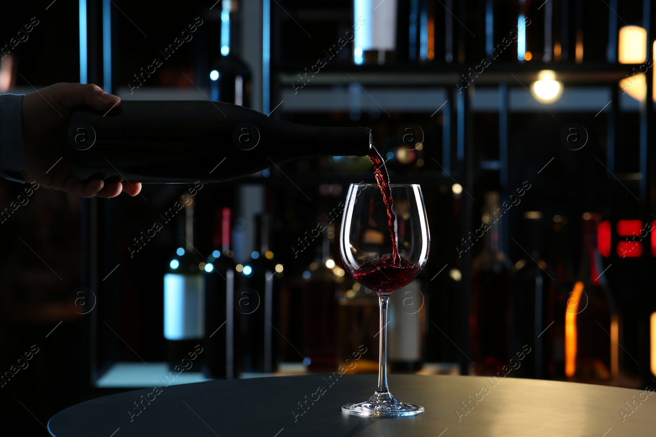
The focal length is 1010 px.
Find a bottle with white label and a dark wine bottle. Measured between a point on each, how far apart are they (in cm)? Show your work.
Bottle with white label: at (185, 299), depth ≈ 154.5 cm
Dark wine bottle: at (194, 142), depth ≈ 106.6 cm
Offset across the image ≈ 21.9 cm
Depth offset = 154.5 − 106.6 = 47.9 cm
Total distance = √(offset across the image² + depth offset²) = √(21.9² + 47.9²) = 52.7 cm
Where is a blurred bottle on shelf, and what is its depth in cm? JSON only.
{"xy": [490, 292], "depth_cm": 159.7}
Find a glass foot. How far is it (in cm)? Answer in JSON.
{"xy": [382, 407], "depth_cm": 95.2}
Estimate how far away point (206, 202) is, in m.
1.77
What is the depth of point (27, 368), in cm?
169.4
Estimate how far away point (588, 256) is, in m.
1.64
